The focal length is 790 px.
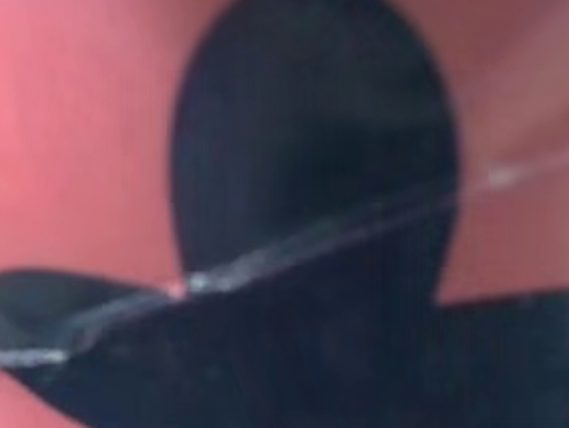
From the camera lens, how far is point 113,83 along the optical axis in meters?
0.04

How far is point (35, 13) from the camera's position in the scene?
0.04m

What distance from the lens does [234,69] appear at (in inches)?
1.35

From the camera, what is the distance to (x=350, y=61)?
0.114ft

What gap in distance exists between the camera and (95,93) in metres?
0.04

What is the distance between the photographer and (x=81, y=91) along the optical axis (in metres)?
0.04

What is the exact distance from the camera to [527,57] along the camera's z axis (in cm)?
3.6
